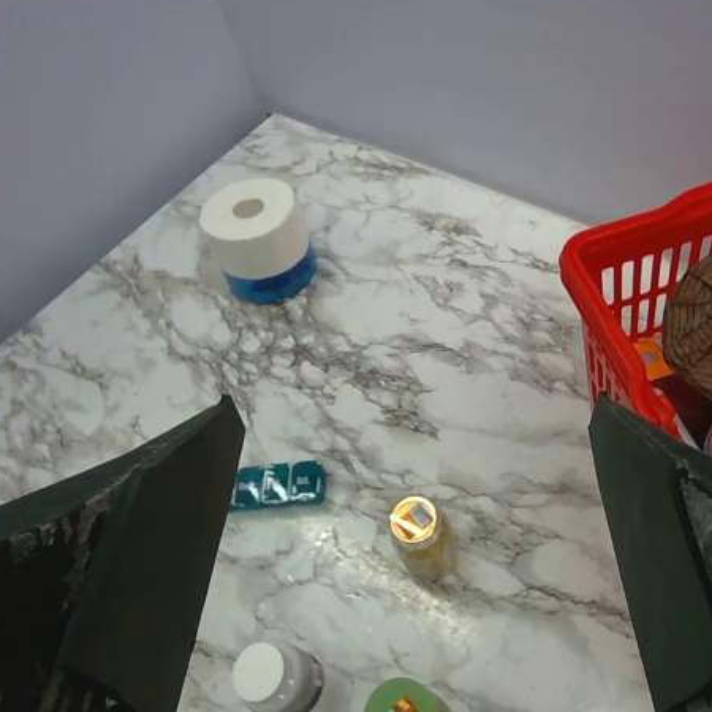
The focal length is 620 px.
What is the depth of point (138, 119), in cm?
84.5
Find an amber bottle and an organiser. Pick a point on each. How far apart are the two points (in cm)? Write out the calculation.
Amber bottle: pixel (420, 535), depth ≈ 47.7 cm
Organiser: pixel (277, 484), depth ≈ 59.2 cm
Offset in the image plane ≈ 14.0 cm
Depth offset = 59.2 - 47.7 = 11.5 cm
Total distance = sqrt(offset in the image plane^2 + depth offset^2) = sqrt(14.0^2 + 11.5^2) = 18.1 cm
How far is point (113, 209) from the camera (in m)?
0.867
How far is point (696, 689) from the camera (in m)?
0.089
